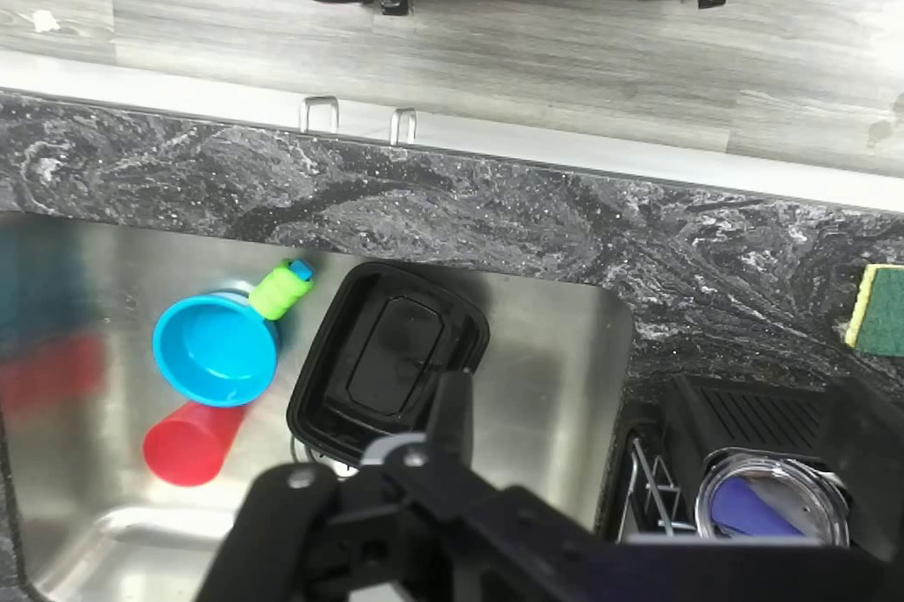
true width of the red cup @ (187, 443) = 2.7 inches
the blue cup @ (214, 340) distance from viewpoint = 26.0 inches
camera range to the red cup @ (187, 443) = 24.9 inches
